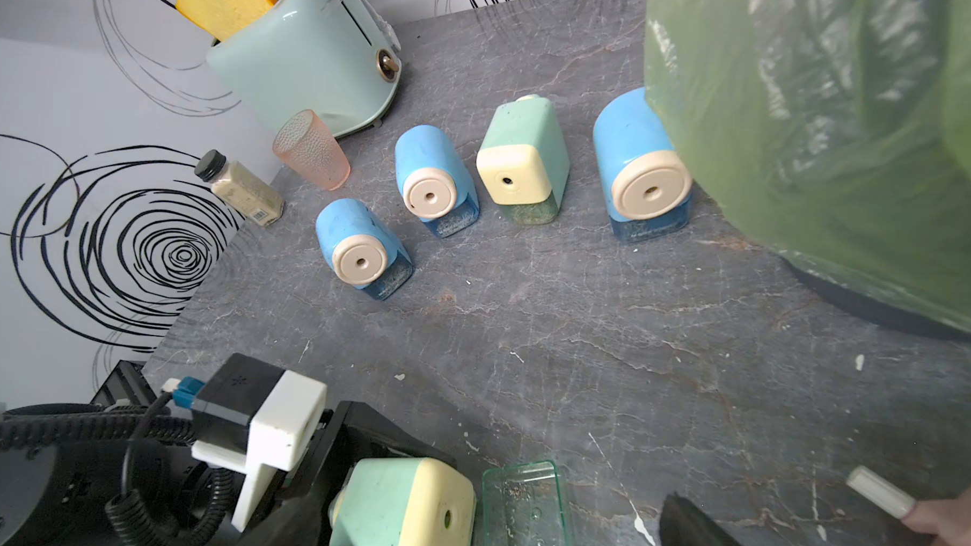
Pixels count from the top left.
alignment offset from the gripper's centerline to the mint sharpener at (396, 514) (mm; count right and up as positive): (-50, -87)
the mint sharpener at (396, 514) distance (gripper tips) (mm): 119
